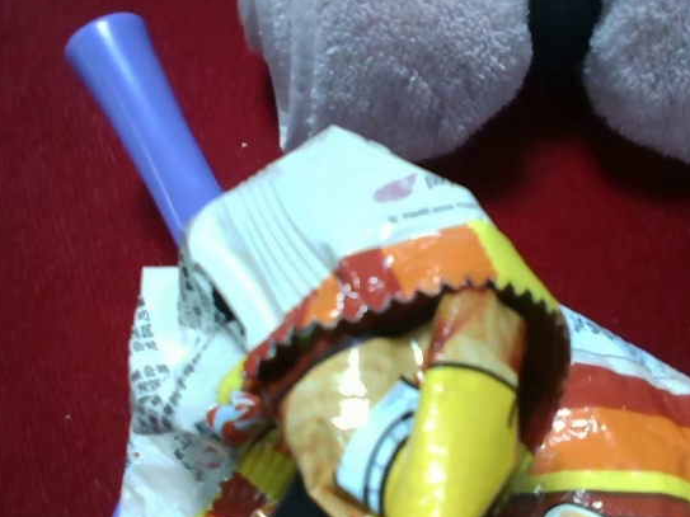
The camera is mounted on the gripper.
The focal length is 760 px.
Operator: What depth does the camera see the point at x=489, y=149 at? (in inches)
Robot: Approx. 10.0 inches.
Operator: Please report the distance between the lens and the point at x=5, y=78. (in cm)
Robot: Approx. 27.6 centimetres.
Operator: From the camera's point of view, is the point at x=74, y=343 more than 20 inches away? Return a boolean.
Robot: False
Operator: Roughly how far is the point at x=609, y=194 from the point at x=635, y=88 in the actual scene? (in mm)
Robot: Approx. 40 millimetres.
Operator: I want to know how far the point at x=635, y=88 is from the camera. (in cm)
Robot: Approx. 21.5 centimetres.
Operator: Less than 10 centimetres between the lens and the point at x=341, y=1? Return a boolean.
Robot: False
